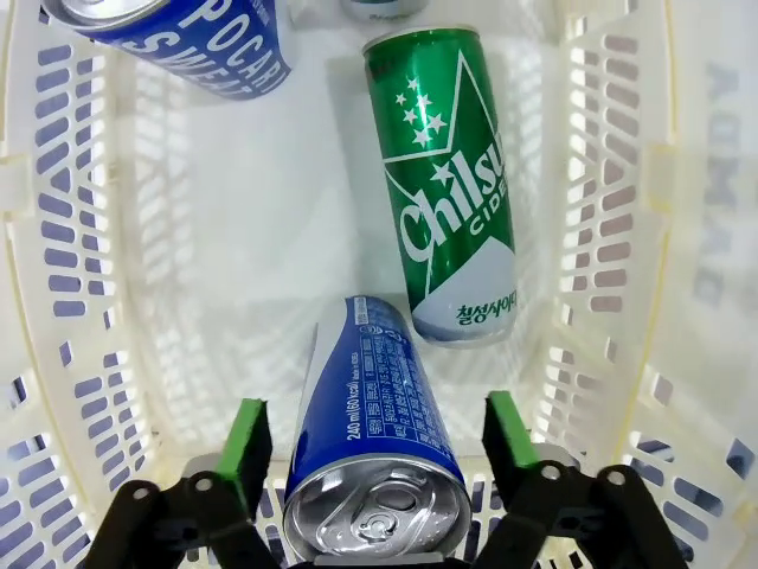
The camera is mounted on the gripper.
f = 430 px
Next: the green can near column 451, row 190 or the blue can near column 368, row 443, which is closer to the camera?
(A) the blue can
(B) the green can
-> A
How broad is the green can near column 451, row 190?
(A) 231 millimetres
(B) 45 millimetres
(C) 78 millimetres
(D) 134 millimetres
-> B
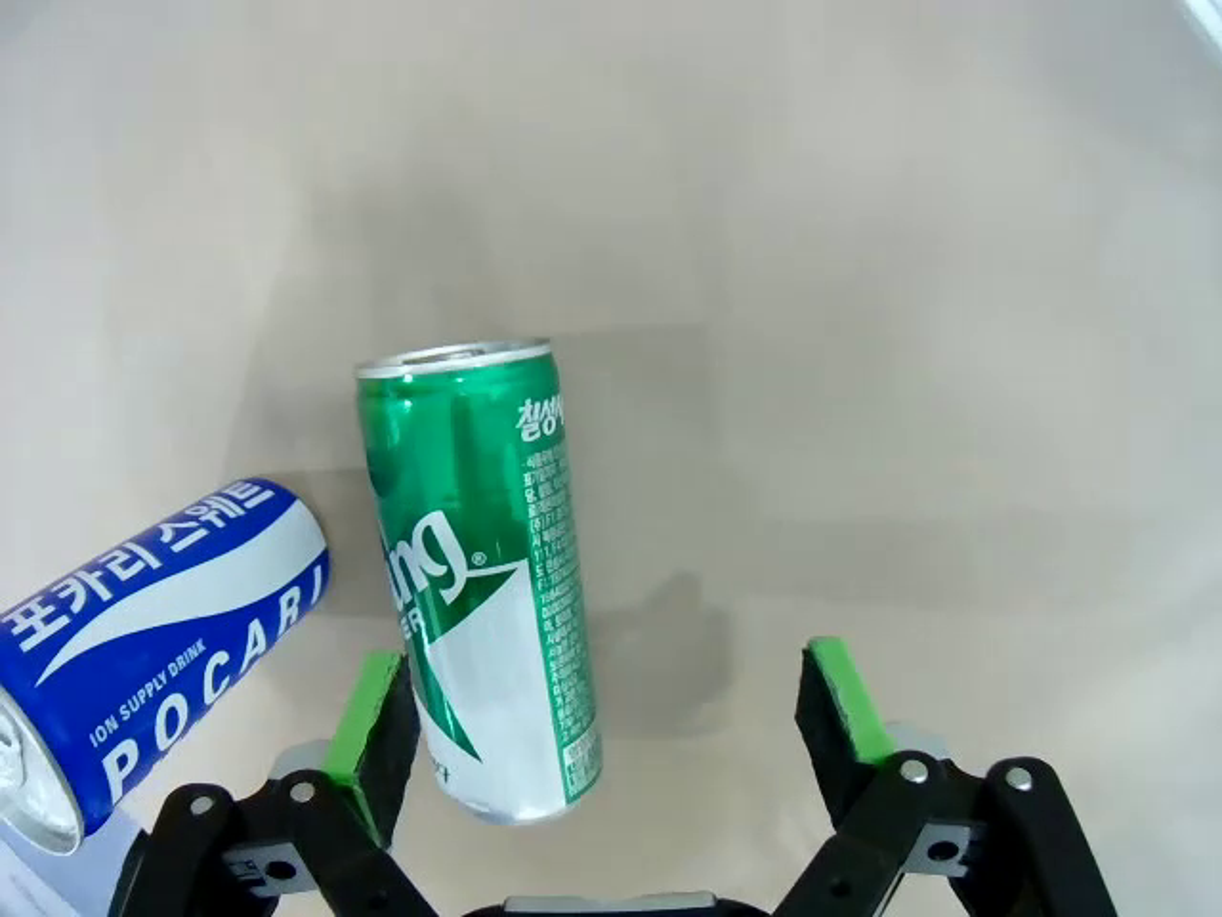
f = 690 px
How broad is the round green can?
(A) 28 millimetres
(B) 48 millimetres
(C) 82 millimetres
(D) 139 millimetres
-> B
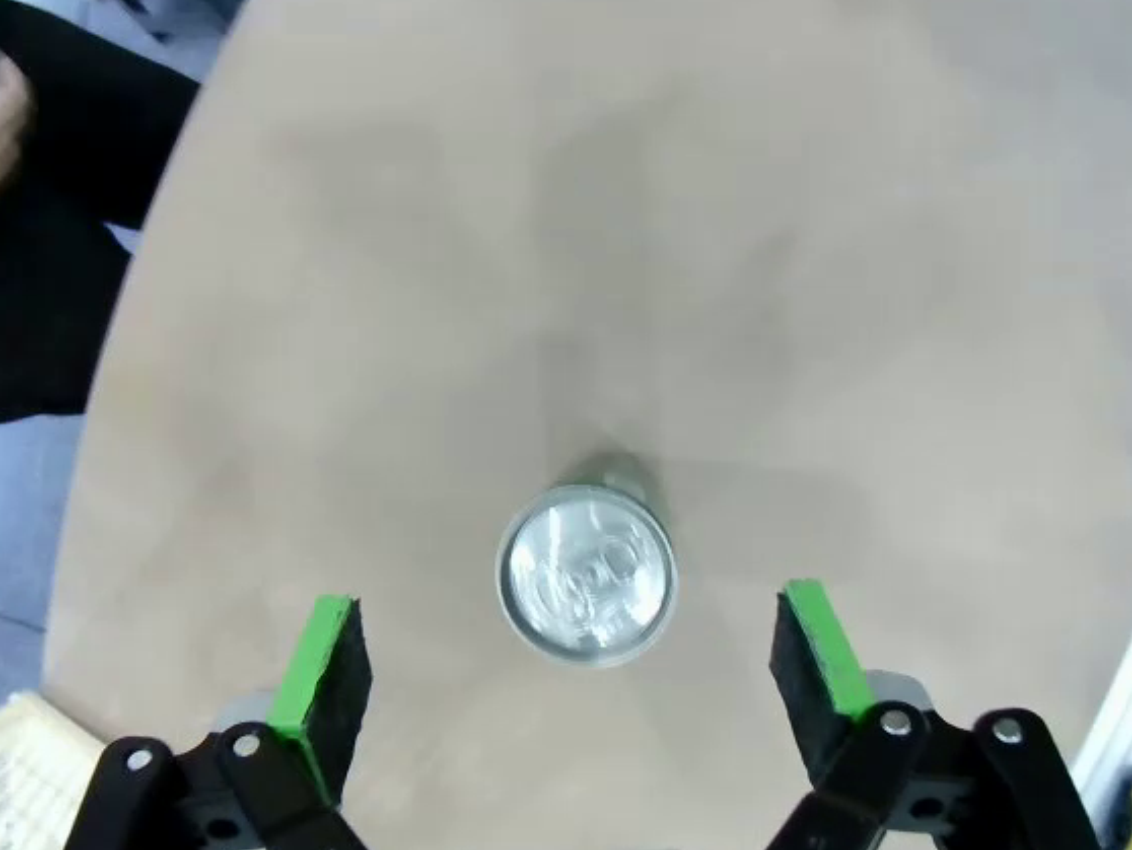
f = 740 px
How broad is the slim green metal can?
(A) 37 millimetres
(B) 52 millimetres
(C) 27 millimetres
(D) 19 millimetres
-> B
